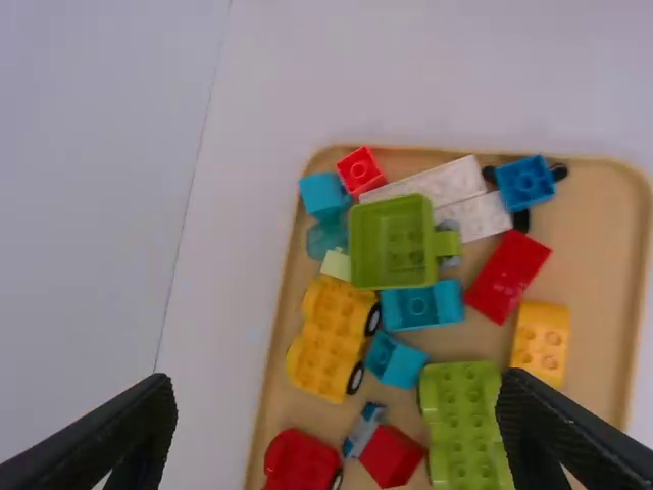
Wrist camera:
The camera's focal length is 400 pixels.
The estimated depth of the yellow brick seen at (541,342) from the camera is 26.9 centimeters.
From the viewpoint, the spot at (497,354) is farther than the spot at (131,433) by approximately 22.3 centimeters.
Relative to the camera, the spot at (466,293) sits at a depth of 29.2 centimeters.
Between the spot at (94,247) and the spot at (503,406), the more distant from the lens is the spot at (94,247).
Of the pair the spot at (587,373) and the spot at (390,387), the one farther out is the spot at (390,387).
